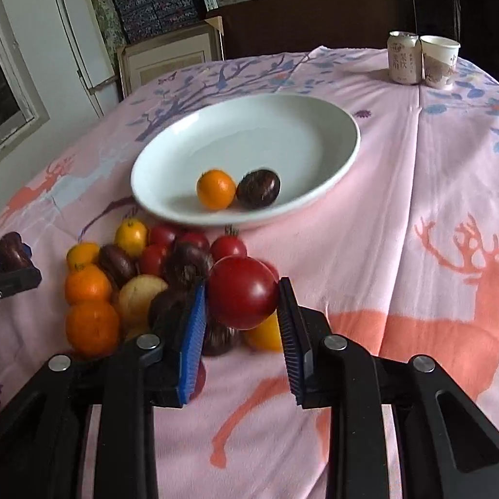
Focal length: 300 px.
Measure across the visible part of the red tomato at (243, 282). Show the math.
Physical size ~ 3.3 cm
Opposite edges: (240, 330), (245, 255)
Apparent size = sqrt((245 - 240)**2 + (330 - 255)**2) = 75 px
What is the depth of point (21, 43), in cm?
94.9
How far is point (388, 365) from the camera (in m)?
0.068
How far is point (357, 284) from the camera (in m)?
0.198
